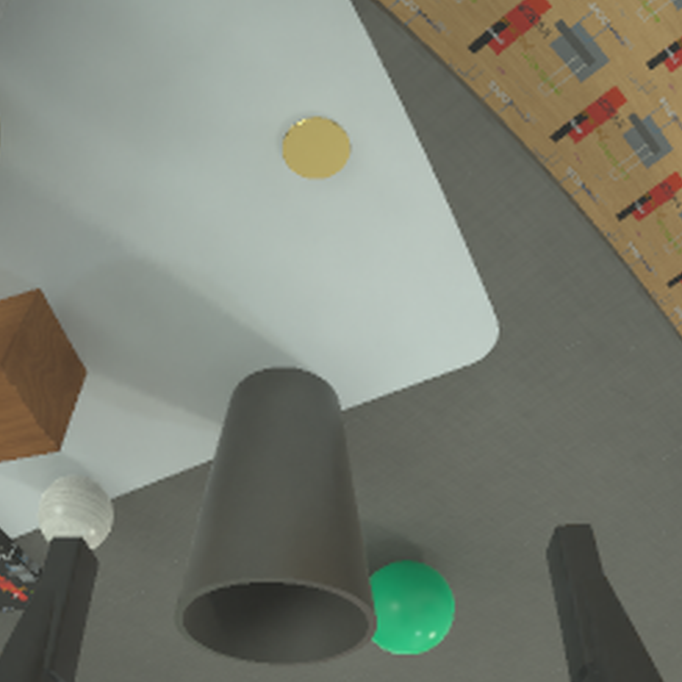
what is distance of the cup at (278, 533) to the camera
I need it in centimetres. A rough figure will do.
Roughly 20cm.
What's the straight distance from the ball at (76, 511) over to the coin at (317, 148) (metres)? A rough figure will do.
It comes to 0.20m.
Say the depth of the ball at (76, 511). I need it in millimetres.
I'd say 286mm.
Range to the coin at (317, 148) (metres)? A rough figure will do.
Estimated at 0.21m.
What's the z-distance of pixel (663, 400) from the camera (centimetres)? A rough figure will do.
Looks like 29cm.
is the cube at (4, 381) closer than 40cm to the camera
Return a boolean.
True
